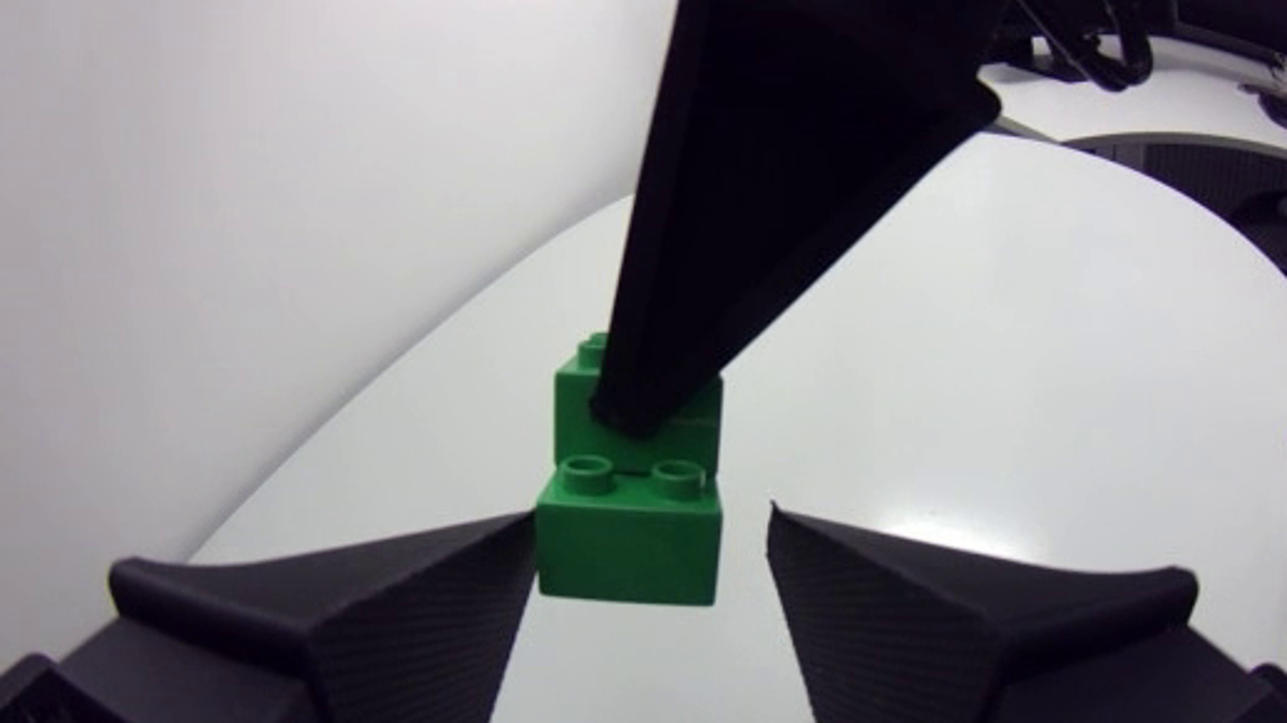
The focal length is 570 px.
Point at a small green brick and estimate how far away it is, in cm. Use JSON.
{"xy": [622, 525], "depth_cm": 9.5}
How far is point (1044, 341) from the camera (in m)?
0.36
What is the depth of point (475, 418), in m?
0.50
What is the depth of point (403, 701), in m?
0.05
